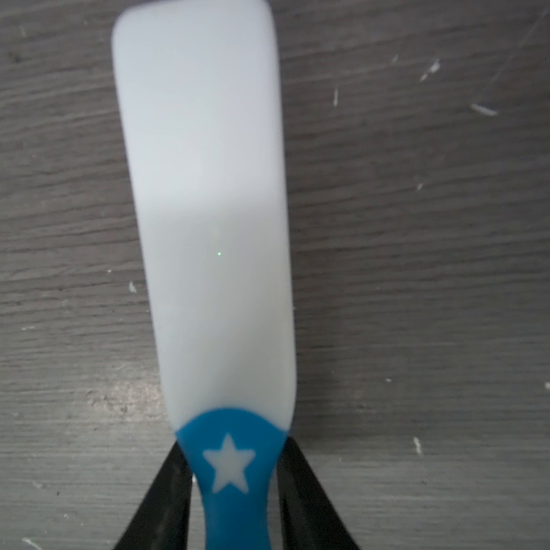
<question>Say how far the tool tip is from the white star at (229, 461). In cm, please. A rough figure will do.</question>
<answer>approx. 2 centimeters</answer>
